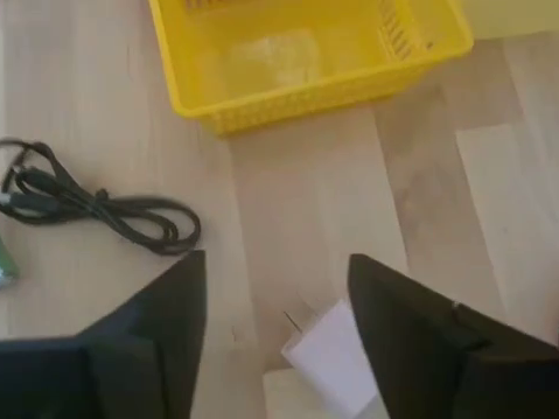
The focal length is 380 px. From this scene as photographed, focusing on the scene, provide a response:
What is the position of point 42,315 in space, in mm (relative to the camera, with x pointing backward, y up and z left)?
(-203, -60, 134)

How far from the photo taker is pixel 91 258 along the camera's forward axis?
0.213 m

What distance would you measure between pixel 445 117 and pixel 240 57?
0.136 meters

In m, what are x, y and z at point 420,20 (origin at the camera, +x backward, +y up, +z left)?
(-0.222, 0.107, -0.079)

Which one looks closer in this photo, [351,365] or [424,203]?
[351,365]

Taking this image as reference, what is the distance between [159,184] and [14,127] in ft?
0.334

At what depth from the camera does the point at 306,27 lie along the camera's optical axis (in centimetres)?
25.6

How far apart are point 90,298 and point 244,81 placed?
162mm

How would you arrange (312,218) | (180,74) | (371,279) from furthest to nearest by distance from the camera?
(312,218)
(180,74)
(371,279)

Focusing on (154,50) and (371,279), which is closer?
(371,279)

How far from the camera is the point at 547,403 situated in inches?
2.06

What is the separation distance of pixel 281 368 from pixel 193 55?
0.198 m

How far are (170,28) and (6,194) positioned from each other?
0.457 feet

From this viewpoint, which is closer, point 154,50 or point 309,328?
point 309,328

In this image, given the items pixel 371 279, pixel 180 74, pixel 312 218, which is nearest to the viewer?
pixel 371 279

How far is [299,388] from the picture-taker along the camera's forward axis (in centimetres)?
20.8

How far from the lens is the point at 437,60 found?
194 millimetres

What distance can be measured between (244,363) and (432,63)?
7.27 inches

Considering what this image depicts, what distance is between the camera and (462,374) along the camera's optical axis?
66mm

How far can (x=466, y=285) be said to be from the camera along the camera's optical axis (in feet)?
0.749

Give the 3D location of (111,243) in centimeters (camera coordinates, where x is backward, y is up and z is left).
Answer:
(-21.5, -2.0, 9.9)

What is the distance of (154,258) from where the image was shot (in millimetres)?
216

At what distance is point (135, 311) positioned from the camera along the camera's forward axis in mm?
65
